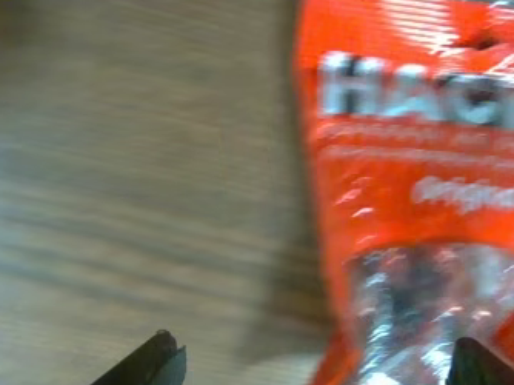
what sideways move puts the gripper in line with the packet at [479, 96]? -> 4.9 cm to the right
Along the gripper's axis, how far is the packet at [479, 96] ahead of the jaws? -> around 7.4 cm
